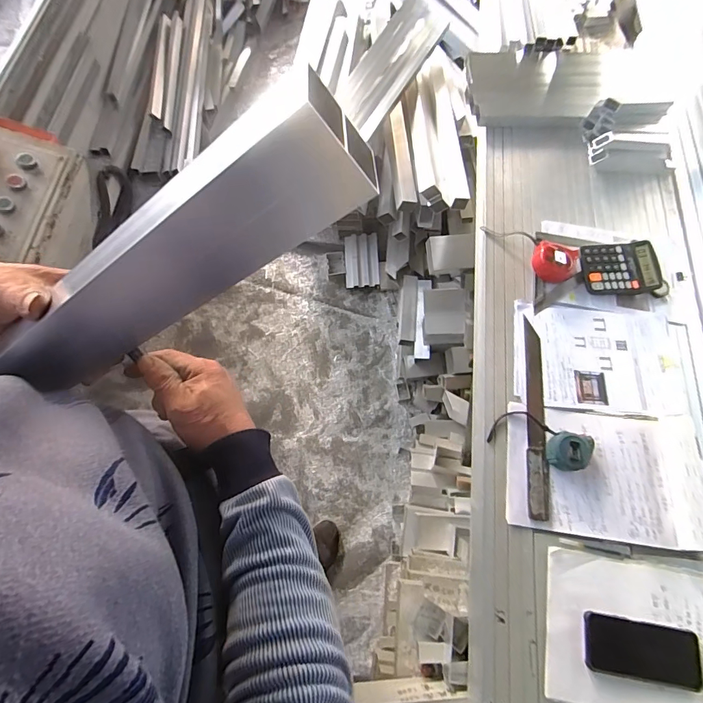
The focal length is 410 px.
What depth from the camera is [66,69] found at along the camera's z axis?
4.520 ft

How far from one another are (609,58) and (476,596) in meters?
1.326

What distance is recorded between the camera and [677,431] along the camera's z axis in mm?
707

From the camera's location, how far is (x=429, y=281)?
1.353m

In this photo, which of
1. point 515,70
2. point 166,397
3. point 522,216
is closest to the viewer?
point 166,397

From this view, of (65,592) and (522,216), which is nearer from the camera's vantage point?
(65,592)

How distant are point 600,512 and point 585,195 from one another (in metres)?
0.675

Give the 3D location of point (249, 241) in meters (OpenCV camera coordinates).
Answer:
(-0.061, -0.066, 0.244)

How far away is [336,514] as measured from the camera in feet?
4.062

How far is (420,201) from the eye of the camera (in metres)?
1.225

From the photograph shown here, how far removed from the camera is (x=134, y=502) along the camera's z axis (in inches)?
10.17

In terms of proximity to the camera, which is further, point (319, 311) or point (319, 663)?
point (319, 311)

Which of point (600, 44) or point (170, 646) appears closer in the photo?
point (170, 646)

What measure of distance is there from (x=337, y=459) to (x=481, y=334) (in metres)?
0.670

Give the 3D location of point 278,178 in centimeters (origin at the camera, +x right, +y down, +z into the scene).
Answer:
(-3.7, -8.8, 20.8)

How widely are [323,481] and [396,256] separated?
0.755 meters

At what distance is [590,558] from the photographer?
66.4 cm

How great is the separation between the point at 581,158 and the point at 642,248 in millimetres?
273

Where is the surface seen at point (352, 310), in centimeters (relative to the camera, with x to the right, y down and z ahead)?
(0.4, -14.7, 147.6)

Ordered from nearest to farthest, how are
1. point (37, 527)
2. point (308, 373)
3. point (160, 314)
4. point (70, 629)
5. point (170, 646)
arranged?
point (70, 629) → point (37, 527) → point (170, 646) → point (160, 314) → point (308, 373)

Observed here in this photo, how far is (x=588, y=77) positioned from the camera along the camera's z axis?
1.044 meters

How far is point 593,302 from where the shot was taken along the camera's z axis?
82.1 cm

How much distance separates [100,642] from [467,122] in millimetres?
1562
